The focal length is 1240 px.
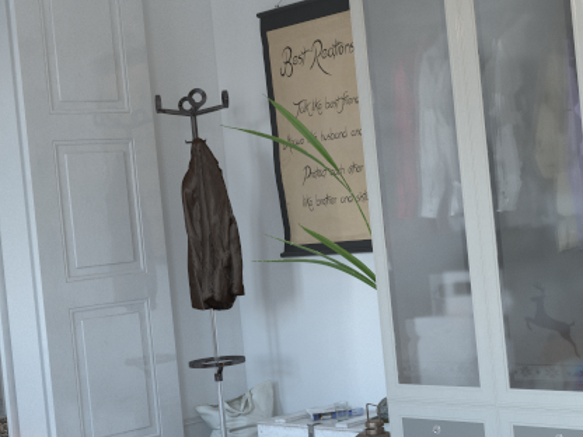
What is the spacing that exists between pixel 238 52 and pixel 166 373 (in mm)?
1553

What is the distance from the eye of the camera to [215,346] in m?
5.49

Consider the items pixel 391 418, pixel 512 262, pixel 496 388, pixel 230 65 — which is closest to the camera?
pixel 496 388

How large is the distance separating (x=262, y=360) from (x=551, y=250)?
1.71 meters

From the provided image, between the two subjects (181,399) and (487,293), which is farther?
(181,399)

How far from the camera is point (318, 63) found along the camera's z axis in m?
5.48

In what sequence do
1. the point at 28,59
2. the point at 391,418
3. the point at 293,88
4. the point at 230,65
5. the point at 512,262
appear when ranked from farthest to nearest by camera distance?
the point at 512,262
the point at 230,65
the point at 293,88
the point at 28,59
the point at 391,418

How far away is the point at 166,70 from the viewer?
5836mm

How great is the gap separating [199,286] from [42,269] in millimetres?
677

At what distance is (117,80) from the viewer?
5.55 meters

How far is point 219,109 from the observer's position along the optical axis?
553 cm

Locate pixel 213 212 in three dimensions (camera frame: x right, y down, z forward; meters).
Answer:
(-0.34, -0.03, 5.38)

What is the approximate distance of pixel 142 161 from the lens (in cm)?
560

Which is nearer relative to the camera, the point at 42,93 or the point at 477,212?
the point at 477,212

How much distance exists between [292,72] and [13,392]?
6.20 feet

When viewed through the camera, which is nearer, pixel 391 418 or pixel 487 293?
pixel 487 293

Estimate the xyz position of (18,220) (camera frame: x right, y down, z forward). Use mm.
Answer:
(-1164, 9, 5319)

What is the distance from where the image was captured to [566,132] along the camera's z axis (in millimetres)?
6244

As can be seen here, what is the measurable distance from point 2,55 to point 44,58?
0.19 metres

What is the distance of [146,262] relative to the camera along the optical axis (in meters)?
5.58

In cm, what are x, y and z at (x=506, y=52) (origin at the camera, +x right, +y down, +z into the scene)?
(116, -89, 670)

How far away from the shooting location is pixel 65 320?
527cm

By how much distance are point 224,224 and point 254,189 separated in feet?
1.92
